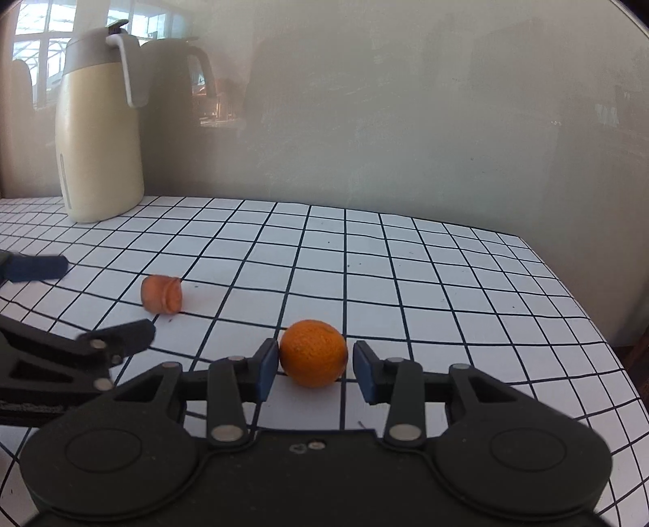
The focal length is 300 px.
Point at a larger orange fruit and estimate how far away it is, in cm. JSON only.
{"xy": [312, 348], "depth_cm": 12.5}
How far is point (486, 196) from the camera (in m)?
0.41
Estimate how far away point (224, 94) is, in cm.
37.1
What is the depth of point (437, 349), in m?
0.20
